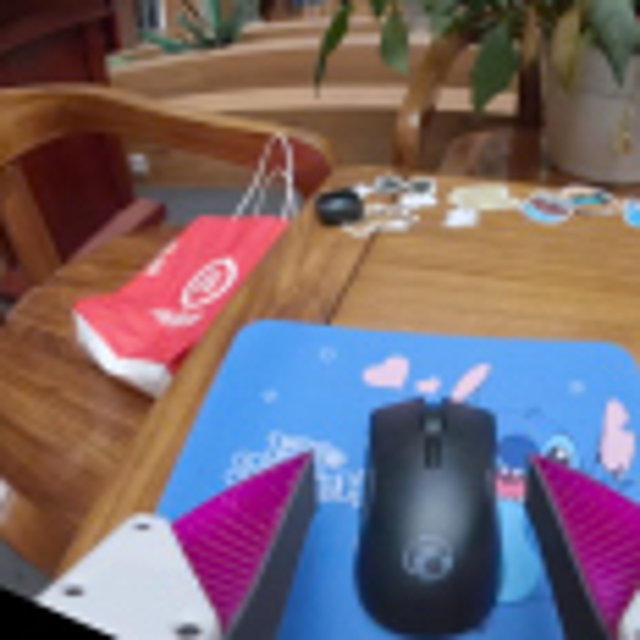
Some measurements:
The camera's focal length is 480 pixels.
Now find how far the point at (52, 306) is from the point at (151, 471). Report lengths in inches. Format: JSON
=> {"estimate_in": 23.5}
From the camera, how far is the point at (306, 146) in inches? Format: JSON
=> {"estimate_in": 25.3}
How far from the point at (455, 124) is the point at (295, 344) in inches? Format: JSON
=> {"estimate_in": 47.3}
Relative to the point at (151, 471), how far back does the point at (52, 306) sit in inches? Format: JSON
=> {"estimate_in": 18.4}
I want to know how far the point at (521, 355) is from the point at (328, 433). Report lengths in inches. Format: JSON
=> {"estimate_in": 5.0}
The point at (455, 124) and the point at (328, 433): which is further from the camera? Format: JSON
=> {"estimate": "point at (455, 124)"}
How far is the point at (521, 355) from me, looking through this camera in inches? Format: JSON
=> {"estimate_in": 11.0}
